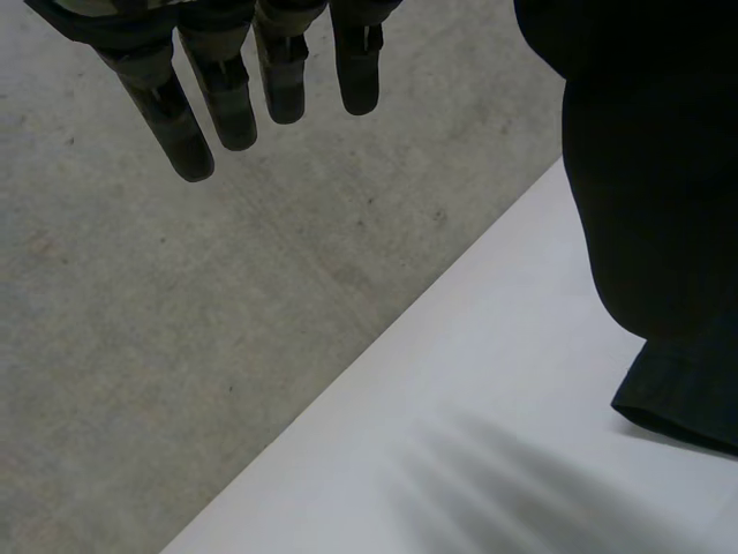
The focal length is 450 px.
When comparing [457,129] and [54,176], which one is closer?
[54,176]

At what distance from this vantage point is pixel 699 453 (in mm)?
212

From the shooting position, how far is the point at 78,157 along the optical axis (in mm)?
597

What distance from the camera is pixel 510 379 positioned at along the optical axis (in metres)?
0.368

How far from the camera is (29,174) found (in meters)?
0.579

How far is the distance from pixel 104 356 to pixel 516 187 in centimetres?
69.6

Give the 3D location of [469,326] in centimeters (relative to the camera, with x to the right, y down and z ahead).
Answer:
(11.1, 5.0, 50.6)

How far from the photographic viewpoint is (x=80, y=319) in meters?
0.595

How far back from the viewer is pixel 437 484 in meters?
0.326

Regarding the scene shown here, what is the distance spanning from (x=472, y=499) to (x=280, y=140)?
559 millimetres

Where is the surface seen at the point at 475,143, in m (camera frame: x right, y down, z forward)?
(0.181, -0.235, 0.774)

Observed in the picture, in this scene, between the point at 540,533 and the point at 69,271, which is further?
the point at 69,271

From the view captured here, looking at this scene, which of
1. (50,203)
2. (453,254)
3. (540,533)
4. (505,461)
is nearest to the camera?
(540,533)

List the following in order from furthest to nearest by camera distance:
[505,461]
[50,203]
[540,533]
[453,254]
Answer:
[453,254]
[50,203]
[505,461]
[540,533]

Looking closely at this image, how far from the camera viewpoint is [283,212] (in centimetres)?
67.6

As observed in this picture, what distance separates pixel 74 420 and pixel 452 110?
729 mm

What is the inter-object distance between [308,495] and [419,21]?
723 mm

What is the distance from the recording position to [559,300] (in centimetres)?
41.3

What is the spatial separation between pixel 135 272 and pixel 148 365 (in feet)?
0.420

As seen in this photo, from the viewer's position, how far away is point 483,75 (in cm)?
77.9

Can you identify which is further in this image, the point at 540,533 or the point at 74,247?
the point at 74,247

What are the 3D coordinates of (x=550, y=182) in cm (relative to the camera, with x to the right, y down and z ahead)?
(29.4, -15.9, 73.4)

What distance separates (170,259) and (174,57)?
287mm
